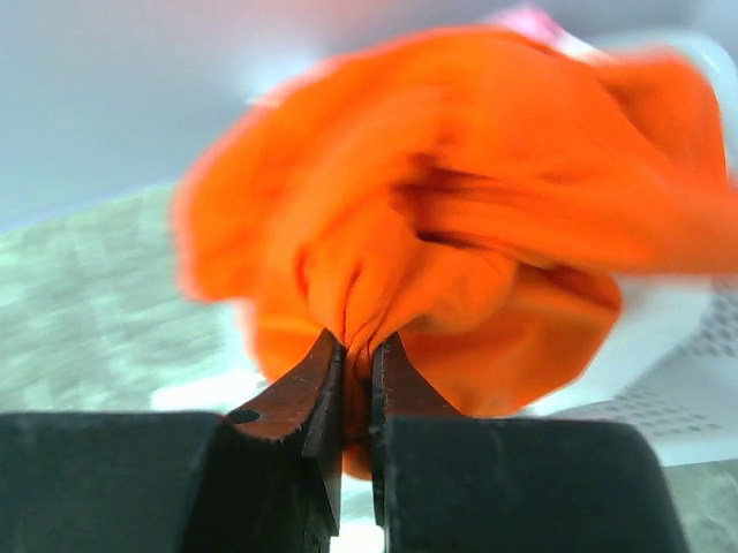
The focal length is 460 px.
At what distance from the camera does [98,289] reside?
1.486ft

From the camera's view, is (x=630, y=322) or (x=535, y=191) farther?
(x=630, y=322)

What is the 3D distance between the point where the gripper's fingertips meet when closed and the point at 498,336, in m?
0.048

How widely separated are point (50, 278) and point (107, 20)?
31.2 centimetres

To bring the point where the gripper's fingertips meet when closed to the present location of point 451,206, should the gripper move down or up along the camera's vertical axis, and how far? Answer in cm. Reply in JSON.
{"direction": "up", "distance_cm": 4.1}

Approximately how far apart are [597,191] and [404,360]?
0.092m

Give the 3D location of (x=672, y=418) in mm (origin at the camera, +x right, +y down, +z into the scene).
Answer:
(186, 91, 283)

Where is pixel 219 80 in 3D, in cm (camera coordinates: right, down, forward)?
(-11.8, -14.5, 33.5)

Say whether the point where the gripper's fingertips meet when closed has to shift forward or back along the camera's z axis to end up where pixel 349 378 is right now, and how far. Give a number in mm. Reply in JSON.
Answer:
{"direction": "back", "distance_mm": 39}

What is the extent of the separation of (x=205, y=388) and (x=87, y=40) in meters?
0.289

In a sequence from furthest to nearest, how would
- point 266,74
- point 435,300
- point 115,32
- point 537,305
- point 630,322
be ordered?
point 266,74 → point 115,32 → point 630,322 → point 537,305 → point 435,300

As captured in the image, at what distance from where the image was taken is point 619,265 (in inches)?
5.86

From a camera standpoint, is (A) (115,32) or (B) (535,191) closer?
(B) (535,191)

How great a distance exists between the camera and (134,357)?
43.6 centimetres

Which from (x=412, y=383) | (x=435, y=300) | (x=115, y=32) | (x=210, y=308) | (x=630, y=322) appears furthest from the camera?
(x=210, y=308)

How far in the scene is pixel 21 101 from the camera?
12.31 inches

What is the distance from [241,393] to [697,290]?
14.01 inches

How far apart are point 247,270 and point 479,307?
20.0 centimetres

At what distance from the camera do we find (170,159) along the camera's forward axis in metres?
0.428

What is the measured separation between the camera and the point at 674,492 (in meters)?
0.345

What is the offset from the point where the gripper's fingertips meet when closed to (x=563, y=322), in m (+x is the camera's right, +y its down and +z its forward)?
(0.075, -0.001, 0.020)

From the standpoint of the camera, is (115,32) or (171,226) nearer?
(115,32)

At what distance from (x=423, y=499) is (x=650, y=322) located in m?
0.239

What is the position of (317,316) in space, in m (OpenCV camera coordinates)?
(-0.018, 0.012, 0.134)

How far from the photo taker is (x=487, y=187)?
6.00 inches

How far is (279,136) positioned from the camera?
11.24 inches

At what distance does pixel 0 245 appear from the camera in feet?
1.574
